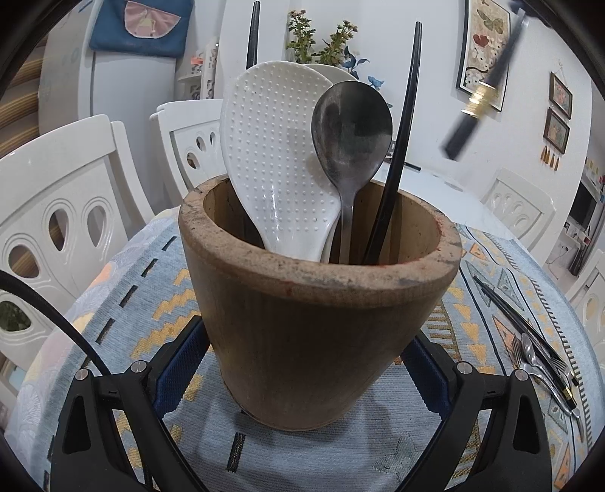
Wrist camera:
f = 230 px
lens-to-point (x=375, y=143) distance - 8 cm
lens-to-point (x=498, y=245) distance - 36 cm
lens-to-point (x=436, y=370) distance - 7 cm
